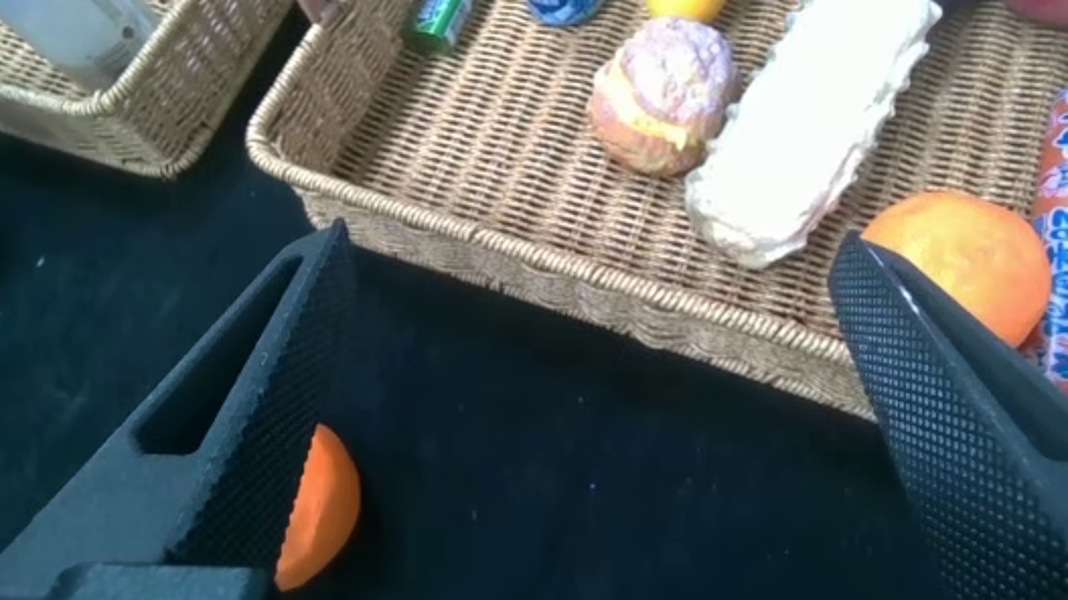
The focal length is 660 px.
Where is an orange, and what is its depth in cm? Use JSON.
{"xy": [315, 507], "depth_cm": 27.1}
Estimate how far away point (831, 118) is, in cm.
28.9
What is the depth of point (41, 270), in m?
0.386
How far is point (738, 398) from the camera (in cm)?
30.8
